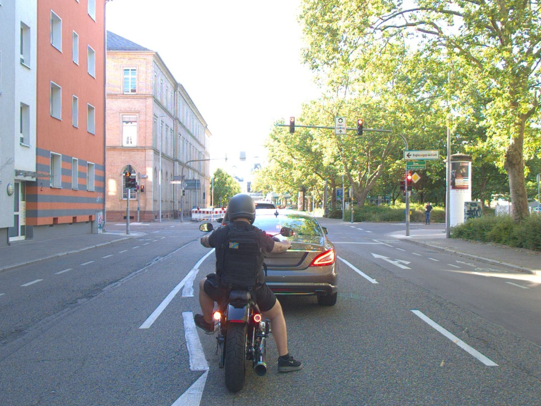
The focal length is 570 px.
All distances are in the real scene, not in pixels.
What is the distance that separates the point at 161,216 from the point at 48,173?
2575 centimetres

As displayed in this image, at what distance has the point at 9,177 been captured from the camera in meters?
19.3

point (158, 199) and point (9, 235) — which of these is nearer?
point (9, 235)

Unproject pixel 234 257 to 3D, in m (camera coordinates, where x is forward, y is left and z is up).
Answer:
(4.88, 0.31, -0.44)

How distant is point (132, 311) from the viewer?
8.36 m

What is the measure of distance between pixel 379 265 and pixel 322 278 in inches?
291

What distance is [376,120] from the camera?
167 ft

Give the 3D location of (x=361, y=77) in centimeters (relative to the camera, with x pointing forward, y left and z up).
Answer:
(2370, -375, 494)

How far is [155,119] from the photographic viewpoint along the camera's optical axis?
5002 cm

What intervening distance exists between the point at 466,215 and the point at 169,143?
36105 mm

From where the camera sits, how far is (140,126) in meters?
48.1

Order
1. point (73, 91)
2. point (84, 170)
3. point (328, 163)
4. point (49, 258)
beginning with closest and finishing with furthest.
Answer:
point (49, 258), point (73, 91), point (84, 170), point (328, 163)

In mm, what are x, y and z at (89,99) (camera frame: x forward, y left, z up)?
(28497, 8988, 4906)

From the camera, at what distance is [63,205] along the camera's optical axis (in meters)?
24.6

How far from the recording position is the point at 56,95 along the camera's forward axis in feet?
80.1

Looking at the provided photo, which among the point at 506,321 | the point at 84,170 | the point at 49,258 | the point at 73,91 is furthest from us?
the point at 84,170

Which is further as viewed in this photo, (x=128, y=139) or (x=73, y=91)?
(x=128, y=139)

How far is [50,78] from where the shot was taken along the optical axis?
23167mm

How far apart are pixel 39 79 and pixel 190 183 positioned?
42.7 metres

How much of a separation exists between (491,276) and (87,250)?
44.4 ft

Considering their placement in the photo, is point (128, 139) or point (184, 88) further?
point (184, 88)

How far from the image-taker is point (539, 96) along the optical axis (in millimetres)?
21053

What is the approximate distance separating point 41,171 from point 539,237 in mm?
17985
